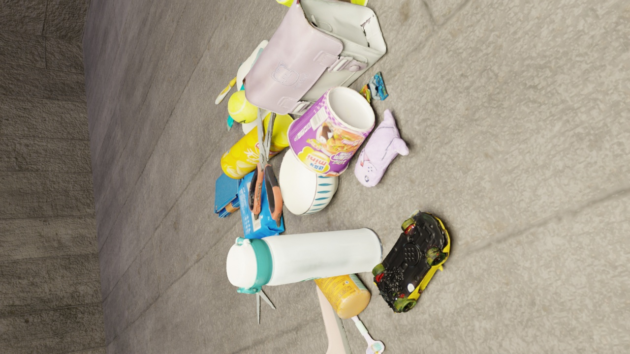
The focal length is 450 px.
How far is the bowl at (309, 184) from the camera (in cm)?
75.2
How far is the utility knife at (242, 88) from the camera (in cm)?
94.4
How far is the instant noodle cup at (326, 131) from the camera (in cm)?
66.8
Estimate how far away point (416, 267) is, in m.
0.566
